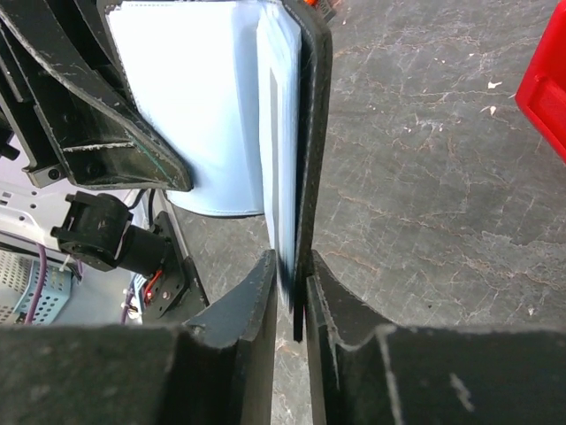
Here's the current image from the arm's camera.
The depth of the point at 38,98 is 19 cm.
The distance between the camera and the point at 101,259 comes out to 49 cm.
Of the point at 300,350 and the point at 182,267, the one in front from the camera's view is the point at 300,350.
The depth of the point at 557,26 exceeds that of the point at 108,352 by 17 cm.
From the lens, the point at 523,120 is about 27 cm away.
